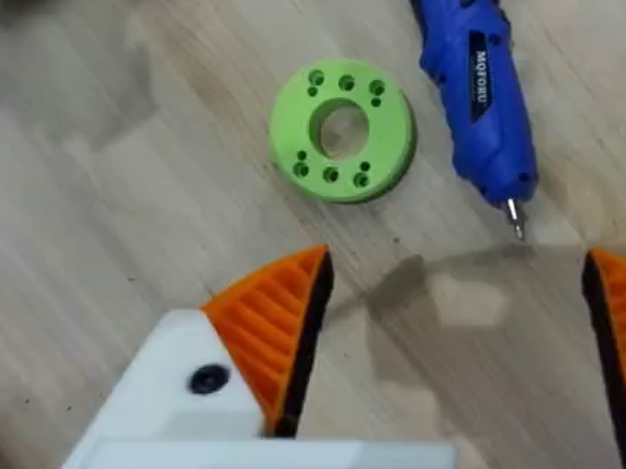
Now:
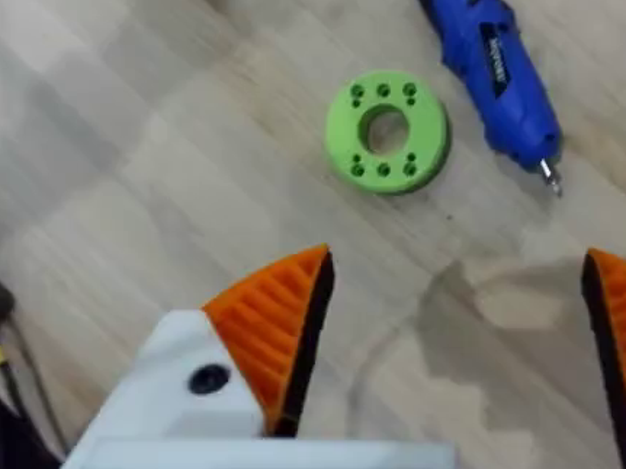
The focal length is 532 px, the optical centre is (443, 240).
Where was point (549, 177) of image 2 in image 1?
[515, 221]
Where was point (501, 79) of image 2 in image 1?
[482, 100]
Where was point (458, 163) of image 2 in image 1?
[416, 179]
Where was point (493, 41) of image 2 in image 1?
[480, 54]
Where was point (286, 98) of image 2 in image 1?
[233, 66]
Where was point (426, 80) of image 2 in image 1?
[397, 79]
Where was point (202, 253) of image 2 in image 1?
[106, 227]
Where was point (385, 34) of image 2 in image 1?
[360, 15]
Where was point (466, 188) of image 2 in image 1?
[422, 209]
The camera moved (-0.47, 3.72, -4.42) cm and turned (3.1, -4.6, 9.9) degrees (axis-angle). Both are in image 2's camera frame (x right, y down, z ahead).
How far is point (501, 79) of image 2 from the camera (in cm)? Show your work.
Same point in image 1: (482, 100)
Lens distortion: small
With the camera's turn undone = (482, 100) rotated by (-3.1, 4.6, -9.9) degrees = (502, 121)
Shift in y = 121 - 79 = 42 px
Pixels from centre = 121 - 240 = -119 px
Depth = (focal length * move down - pixels from centre * move ahead) / shift = (532 * 3.72 - (-119) * (-4.42)) / 42 = (1979.04 - 525.98) / 42 = 1453.06 / 42 = 34.6 cm
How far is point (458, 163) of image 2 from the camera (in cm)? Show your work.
Same point in image 1: (416, 179)
Lens distortion: small
With the camera's turn undone = (416, 179) rotated by (-3.1, 4.6, -9.9) degrees = (451, 210)
Shift in y = 210 - 163 = 47 px
Pixels from centre = 210 - 240 = -30 px
Depth = (focal length * move down - pixels from centre * move ahead) / shift = (532 * 3.72 - (-30) * (-4.42)) / 47 = (1979.04 - 132.6) / 47 = 1846.44 / 47 = 39.3 cm
